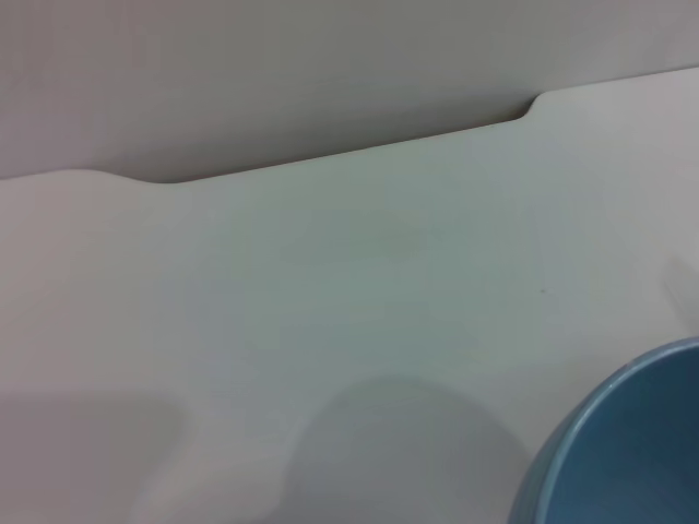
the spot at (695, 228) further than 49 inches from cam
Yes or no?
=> no
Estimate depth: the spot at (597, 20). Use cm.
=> 52 centimetres
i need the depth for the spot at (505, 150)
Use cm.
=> 54 centimetres
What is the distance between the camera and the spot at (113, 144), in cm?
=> 43 centimetres
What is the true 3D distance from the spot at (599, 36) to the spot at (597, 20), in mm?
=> 24 millimetres
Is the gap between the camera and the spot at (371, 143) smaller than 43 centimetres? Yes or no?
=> no
